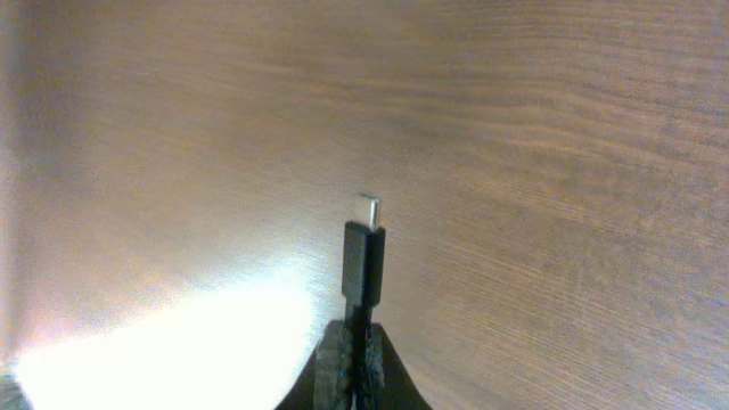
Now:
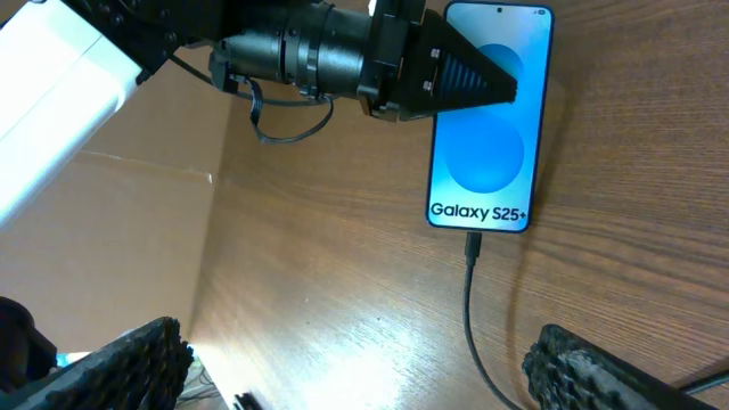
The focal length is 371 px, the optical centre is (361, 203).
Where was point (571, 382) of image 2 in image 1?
on the gripper
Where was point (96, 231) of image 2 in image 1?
out of view
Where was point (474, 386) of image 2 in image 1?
out of view
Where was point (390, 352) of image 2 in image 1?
out of view
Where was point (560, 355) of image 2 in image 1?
on the gripper
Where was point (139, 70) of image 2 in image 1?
moved
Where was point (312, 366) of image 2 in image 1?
out of view
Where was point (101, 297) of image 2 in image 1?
out of view
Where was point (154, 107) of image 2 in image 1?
out of view
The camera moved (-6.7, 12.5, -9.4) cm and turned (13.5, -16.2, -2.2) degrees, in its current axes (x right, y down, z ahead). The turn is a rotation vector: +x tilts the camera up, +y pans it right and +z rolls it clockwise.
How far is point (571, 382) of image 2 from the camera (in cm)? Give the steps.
Match in image 1: it moves with the camera, so can't triangulate
Depth ≈ 7.9 cm
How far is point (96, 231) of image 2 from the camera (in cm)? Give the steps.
Match in image 1: out of view, so can't triangulate
Depth ≈ 74.3 cm
